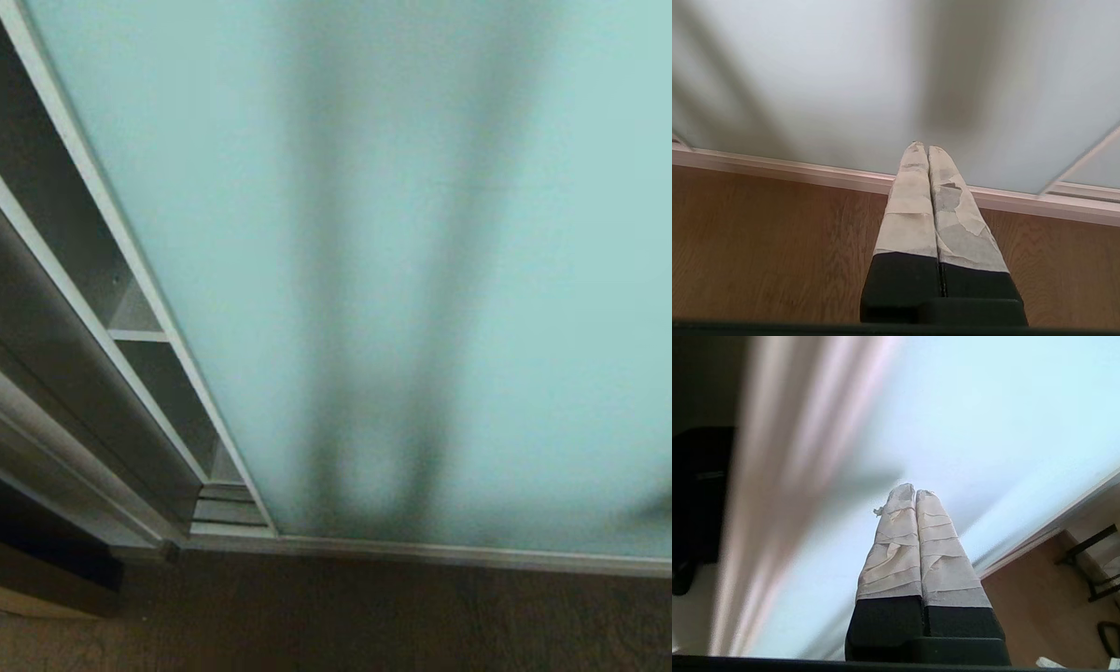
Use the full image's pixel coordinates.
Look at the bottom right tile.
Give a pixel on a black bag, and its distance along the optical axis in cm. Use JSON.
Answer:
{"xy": [693, 490], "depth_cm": 53.2}

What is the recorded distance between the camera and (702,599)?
483 millimetres

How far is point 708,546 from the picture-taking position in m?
0.498

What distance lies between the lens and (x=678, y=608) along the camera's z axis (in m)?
0.459

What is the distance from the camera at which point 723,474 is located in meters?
0.570

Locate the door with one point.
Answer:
(980,406)

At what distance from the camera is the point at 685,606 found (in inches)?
18.31
